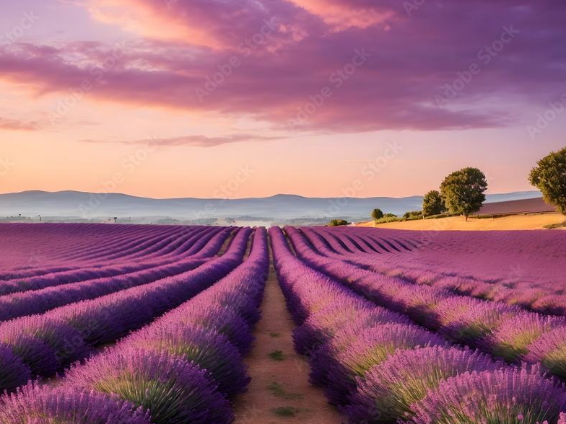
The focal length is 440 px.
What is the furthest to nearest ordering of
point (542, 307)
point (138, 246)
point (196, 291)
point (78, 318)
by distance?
point (138, 246) > point (196, 291) > point (542, 307) > point (78, 318)

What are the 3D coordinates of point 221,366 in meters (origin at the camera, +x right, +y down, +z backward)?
(-0.61, 1.55, -4.33)

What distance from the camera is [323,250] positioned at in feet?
88.1

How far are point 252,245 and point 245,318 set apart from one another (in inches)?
952

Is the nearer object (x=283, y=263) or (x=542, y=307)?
(x=542, y=307)

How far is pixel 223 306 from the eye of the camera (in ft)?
21.4

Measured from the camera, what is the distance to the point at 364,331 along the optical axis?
15.0 ft

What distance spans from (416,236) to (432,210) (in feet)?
139

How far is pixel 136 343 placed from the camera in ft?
14.2

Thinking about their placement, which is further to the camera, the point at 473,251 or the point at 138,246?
the point at 138,246

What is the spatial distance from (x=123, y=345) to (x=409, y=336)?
9.30 feet

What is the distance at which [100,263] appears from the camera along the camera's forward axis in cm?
1866

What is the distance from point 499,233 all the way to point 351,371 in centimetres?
2426

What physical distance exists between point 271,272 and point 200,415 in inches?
655

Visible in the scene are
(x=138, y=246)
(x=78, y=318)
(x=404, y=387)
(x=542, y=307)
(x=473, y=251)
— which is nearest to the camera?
(x=404, y=387)

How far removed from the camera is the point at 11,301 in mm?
7630

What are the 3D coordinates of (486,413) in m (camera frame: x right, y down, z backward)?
(1.16, 1.15, -2.46)

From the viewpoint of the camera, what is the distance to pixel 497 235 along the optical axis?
80.9 ft

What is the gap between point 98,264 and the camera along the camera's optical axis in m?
18.1

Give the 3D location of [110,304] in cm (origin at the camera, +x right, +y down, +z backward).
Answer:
(-287, 154, -721)

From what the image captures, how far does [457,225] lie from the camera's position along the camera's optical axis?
160ft

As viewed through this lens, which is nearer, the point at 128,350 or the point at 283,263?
the point at 128,350

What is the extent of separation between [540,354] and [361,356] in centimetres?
211
